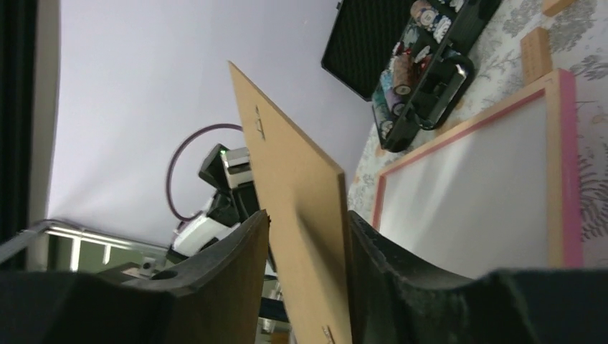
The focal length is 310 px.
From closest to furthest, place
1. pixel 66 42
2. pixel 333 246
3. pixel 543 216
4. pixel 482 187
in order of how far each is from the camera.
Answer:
1. pixel 333 246
2. pixel 543 216
3. pixel 482 187
4. pixel 66 42

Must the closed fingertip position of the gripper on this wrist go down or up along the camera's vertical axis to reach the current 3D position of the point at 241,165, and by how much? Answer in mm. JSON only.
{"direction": "up", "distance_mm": 32}

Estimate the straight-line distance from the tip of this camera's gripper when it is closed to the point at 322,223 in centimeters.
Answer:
2.8

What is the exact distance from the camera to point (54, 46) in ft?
2.670

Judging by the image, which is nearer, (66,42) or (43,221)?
(66,42)

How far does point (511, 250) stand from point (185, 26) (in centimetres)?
90.2

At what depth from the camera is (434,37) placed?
0.564 m

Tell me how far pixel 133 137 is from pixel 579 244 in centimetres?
102.8

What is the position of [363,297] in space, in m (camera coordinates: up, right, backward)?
(-0.034, 0.016, -0.085)

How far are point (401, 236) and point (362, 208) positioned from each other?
0.788 ft

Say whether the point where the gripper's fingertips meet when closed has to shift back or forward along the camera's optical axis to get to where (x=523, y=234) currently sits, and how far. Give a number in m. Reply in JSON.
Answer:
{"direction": "forward", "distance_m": 0.180}

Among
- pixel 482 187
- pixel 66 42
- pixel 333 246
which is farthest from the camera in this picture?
pixel 66 42

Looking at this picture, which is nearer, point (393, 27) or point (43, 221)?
point (393, 27)

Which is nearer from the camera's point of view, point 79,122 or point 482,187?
point 482,187

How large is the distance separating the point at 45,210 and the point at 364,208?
946 millimetres

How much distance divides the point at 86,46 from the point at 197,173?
0.456 metres

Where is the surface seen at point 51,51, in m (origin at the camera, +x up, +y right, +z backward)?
(0.328, -0.676, -0.813)

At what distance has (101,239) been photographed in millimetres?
975

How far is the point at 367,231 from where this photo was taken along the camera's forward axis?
0.106 metres

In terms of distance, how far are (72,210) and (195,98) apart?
22.01 inches

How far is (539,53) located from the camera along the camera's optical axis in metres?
0.357

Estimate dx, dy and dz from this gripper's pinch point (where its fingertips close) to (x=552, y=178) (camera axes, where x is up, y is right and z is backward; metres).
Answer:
(0.015, 0.240, -0.150)

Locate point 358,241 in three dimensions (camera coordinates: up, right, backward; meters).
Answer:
(-0.021, 0.016, -0.100)

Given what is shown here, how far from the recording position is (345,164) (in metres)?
0.998

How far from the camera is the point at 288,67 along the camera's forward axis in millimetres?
898

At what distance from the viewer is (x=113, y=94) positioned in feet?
2.922

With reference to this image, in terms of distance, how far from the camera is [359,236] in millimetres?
102
